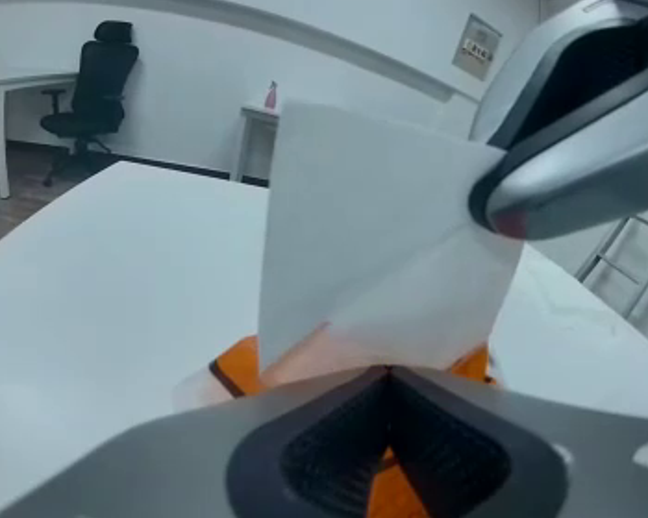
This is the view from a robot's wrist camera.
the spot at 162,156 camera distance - 2.1 meters
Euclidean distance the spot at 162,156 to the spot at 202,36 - 1.0 meters
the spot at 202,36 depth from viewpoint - 1.6 meters
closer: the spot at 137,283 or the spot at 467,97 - The spot at 137,283
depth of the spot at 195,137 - 2.1 meters
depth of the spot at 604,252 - 1.2 meters
